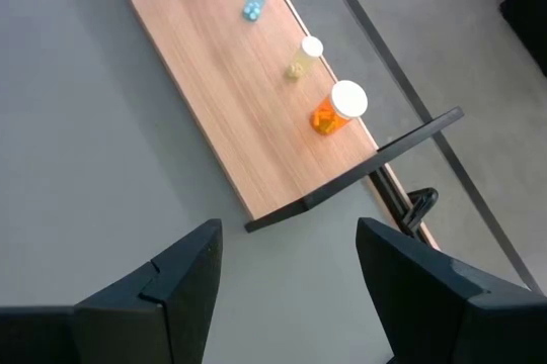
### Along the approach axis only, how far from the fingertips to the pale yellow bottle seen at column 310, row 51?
About 30.6 cm

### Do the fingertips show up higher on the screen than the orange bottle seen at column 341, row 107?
No

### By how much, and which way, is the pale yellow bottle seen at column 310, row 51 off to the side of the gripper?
Right 4.1 cm

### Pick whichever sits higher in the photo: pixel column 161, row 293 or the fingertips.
The fingertips

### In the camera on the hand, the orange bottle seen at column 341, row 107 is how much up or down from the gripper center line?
Up 0.4 cm

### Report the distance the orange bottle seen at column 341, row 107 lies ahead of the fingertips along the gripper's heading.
About 27.0 cm

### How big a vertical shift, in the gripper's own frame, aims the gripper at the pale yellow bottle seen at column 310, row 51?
Up 6.3 cm

